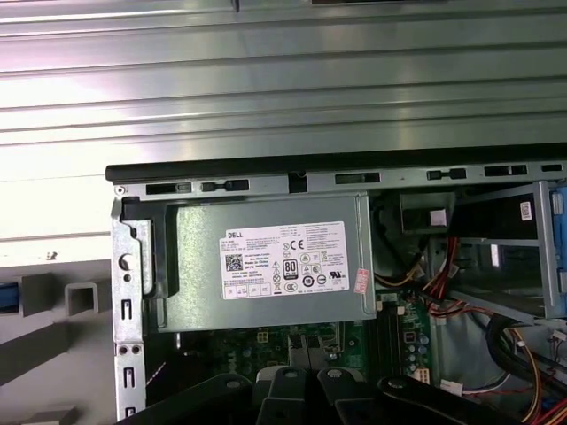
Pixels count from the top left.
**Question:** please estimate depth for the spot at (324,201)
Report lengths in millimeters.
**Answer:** 217 mm.

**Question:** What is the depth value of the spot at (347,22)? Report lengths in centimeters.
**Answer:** 38.6 cm.

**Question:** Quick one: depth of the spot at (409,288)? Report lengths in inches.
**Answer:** 13.5 in.

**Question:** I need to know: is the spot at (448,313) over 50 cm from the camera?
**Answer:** Nope.

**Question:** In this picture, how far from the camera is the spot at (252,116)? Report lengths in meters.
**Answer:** 0.380 m.

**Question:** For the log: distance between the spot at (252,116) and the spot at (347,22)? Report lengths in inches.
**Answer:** 5.9 in.

